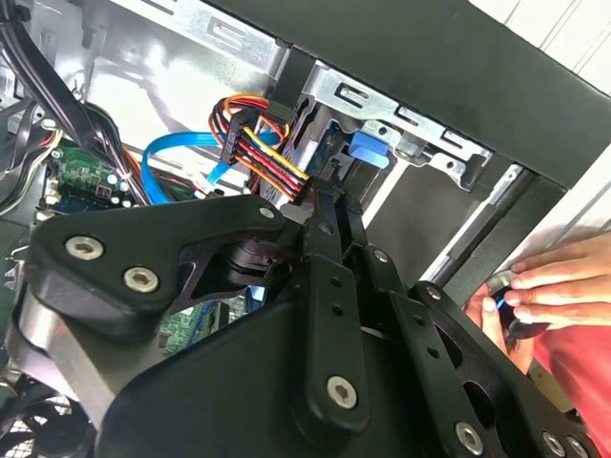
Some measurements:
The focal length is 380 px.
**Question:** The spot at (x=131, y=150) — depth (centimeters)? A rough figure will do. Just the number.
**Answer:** 31

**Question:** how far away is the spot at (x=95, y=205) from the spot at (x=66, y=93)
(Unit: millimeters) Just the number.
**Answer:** 155

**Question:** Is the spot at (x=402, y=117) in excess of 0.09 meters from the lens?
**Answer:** Yes.

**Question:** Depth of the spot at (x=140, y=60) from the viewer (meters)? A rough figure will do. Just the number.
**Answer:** 0.28

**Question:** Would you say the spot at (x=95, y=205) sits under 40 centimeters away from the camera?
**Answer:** Yes.

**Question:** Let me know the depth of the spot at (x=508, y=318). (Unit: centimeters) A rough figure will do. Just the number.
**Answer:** 41

